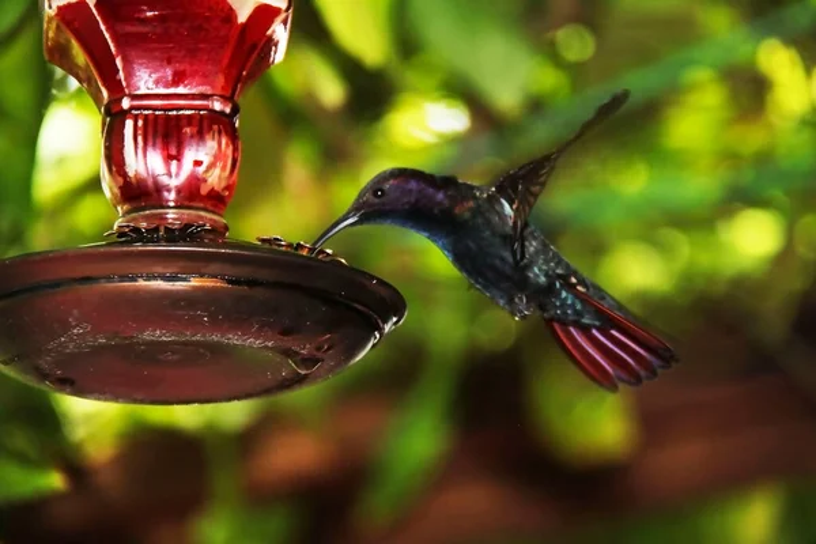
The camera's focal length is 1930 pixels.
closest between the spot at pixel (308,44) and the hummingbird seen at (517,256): hummingbird seen at (517,256)
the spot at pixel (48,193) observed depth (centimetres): 67.9
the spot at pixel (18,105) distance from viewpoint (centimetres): 52.0
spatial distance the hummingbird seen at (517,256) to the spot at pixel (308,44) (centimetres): 19.7
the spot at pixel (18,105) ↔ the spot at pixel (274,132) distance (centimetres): 10.9
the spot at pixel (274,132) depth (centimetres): 60.9
